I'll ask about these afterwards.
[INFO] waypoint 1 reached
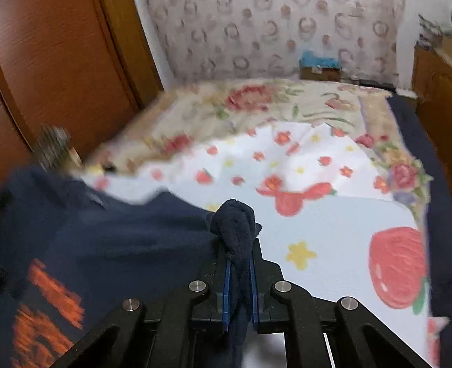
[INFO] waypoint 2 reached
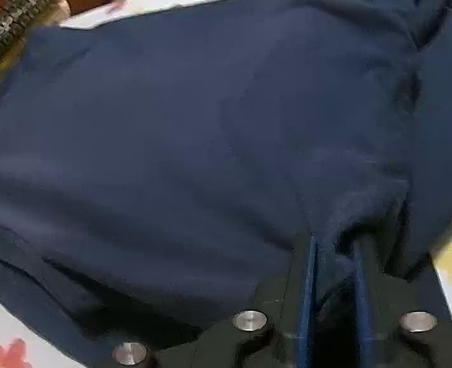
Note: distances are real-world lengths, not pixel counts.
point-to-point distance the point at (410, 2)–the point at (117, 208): 22.6 centimeters.
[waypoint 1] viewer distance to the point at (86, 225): 17.4 centimeters.
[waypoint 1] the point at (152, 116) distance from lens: 99.0 centimeters.
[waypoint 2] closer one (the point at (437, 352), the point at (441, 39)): The point at (437, 352).
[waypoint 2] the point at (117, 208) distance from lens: 21.9 centimeters.
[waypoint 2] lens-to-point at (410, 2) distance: 22.1 centimeters.
